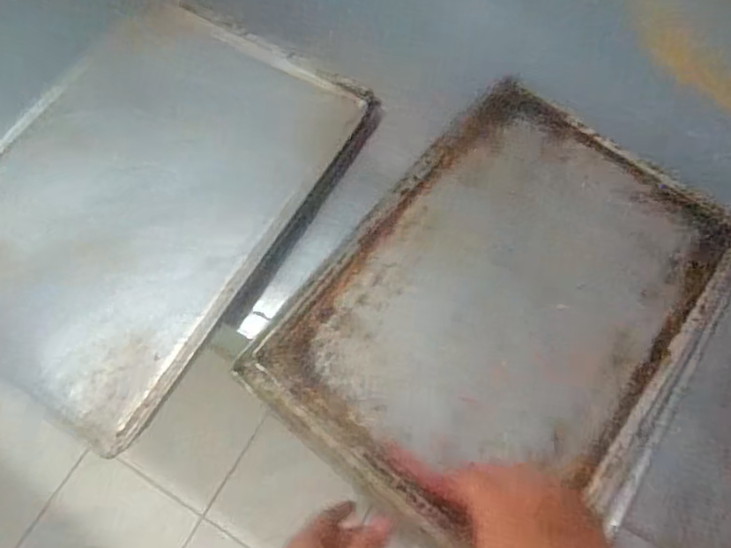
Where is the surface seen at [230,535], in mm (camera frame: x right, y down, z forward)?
(-294, 566, 1295)

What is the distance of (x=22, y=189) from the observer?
61.6 cm

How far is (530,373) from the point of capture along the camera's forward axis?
1.863 feet

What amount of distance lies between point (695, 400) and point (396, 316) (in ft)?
1.007

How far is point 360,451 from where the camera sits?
0.544m

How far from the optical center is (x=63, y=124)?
0.648m

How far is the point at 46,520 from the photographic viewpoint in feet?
4.194

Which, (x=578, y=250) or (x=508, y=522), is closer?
(x=508, y=522)

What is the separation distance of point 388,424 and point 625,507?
231 mm

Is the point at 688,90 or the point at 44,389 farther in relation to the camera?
the point at 688,90

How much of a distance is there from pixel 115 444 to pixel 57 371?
3.99 inches

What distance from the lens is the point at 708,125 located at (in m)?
0.776

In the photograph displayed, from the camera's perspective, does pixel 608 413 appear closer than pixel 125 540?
Yes

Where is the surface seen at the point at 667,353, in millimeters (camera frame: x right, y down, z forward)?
(304, 79, 581)

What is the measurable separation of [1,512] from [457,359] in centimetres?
119.4

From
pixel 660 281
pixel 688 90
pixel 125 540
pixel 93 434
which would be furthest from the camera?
pixel 125 540

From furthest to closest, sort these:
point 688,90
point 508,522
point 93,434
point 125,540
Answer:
point 125,540 > point 688,90 > point 93,434 > point 508,522

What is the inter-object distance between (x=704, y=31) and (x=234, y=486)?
124.2 cm

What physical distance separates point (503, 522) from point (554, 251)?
303 mm

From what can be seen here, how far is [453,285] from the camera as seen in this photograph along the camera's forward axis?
1.960ft

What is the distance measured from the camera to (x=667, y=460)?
0.559 meters

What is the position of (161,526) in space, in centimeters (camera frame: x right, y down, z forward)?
(-44.5, 54.9, 129.9)

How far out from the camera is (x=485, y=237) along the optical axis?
611 millimetres
